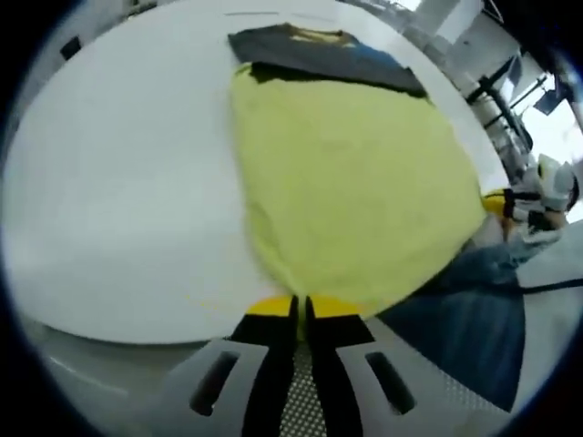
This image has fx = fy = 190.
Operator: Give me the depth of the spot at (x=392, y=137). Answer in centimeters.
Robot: approx. 18.9 centimeters
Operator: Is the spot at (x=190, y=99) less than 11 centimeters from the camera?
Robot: no
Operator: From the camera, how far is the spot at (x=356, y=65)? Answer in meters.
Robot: approx. 0.226 meters
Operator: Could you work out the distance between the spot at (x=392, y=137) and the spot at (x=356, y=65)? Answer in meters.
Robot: approx. 0.150 meters
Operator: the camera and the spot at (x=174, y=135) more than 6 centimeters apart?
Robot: yes
